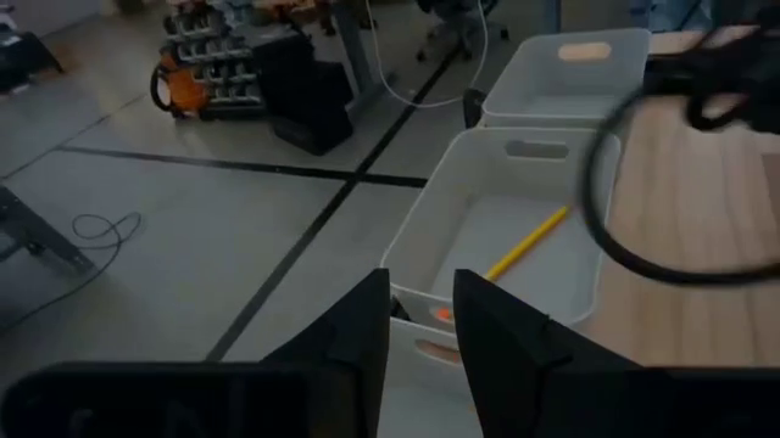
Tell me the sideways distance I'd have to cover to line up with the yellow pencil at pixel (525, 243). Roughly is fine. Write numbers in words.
Right four inches.
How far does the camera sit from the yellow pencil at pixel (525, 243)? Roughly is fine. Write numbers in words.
Fourteen inches.
